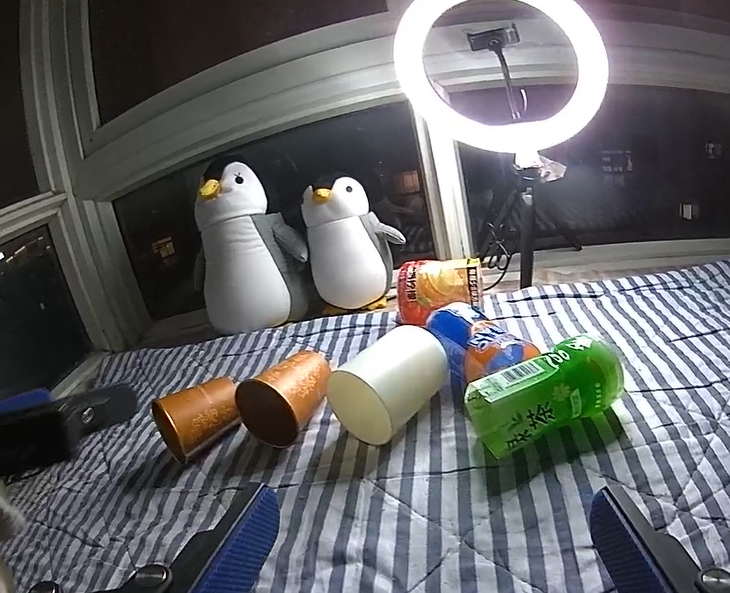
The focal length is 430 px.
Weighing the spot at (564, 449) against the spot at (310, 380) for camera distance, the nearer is the spot at (564, 449).
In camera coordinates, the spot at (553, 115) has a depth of 47.8 centimeters.
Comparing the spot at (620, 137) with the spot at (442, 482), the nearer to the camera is the spot at (442, 482).
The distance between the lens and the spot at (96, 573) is 26.3 centimeters.
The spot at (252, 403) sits 39.2 centimeters from the camera.
